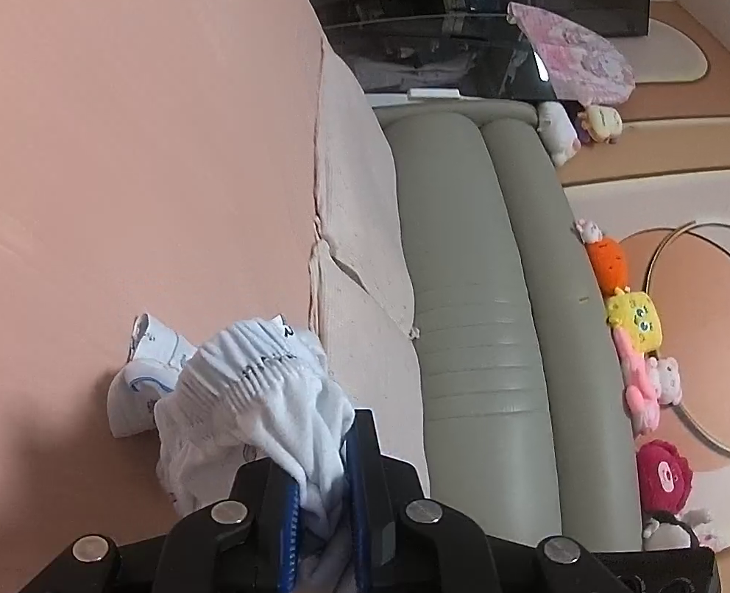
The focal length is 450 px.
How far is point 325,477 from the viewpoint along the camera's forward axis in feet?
0.28

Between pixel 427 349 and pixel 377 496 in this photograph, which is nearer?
pixel 377 496

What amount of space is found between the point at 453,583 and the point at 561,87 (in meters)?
1.70

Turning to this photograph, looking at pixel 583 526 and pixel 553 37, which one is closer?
pixel 583 526

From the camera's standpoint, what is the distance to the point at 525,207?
3.859 ft

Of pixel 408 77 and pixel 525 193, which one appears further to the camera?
pixel 408 77

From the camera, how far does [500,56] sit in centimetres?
179.8

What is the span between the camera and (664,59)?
4.846 ft

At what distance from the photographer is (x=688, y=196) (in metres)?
1.21

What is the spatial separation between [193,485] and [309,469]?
0.116ft

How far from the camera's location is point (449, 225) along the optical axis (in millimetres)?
1134

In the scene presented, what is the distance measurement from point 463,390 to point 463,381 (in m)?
0.02

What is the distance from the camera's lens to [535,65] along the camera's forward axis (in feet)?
5.02

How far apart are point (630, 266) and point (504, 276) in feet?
1.45

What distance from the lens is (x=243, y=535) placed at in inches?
2.51

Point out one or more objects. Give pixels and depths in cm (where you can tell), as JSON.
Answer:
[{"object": "grey-green padded headboard", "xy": [481, 318], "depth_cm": 102.8}, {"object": "cream blanket", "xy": [356, 244]}]

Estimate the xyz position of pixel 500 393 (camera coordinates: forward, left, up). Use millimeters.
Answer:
(954, -301, -210)

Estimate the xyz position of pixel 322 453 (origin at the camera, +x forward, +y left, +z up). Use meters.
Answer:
(0.087, 0.008, -0.031)
